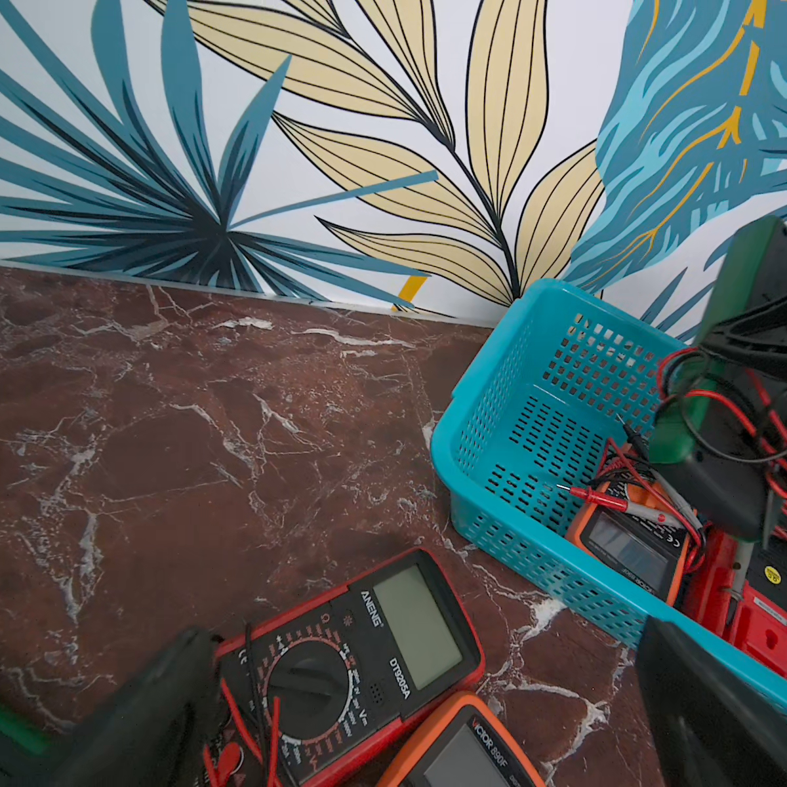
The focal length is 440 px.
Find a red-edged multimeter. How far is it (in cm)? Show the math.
Pixel: (361, 660)
Edge pixels: (264, 722), (463, 609)
Size in pixels = √((463 - 264)² + (722 - 609)²) = 229 px
Real size ≈ 12.9 cm
Distance = focal length · real size / size in pixels = 440 · 12.9 / 229 = 24.8 cm
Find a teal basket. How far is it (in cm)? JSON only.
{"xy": [562, 372], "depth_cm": 46.7}
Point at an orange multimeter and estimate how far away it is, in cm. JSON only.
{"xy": [461, 749], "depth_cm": 23.7}
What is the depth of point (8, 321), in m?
0.389
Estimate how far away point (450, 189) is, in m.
0.452
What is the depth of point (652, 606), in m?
0.244
